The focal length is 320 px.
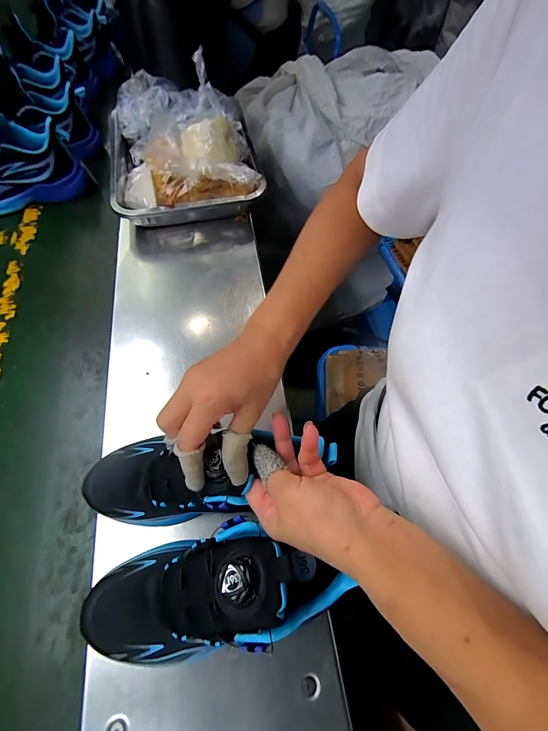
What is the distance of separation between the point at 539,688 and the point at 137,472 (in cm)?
32.3

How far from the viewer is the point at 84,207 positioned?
2.083 ft

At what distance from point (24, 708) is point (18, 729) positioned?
1.5 centimetres

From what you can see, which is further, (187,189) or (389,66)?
(389,66)

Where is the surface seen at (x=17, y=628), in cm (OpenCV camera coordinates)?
(-26.6, 27.1, 33.9)

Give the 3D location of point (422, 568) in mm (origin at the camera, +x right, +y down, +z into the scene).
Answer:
(89, 122, 196)

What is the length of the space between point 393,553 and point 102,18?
3.901 ft

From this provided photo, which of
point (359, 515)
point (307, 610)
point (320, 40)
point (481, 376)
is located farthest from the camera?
point (320, 40)

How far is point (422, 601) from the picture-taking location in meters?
0.185

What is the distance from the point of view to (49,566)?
36.3cm

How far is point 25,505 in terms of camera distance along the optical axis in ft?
1.278

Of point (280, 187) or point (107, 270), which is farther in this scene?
point (280, 187)

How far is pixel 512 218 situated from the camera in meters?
0.154

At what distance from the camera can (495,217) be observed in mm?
161

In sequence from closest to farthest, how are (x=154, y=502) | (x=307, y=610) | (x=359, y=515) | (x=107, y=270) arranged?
(x=359, y=515) < (x=307, y=610) < (x=154, y=502) < (x=107, y=270)

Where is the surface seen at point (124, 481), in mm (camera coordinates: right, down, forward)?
(-151, 117, 330)

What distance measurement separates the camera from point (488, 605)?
0.626ft

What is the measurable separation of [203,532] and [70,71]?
95.3 cm

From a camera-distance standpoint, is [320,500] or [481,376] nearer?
[481,376]

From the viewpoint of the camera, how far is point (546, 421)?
14.8 cm

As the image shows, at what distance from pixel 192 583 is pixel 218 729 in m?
0.152

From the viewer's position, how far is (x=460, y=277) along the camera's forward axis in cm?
17.8

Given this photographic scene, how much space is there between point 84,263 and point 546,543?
27.07 inches
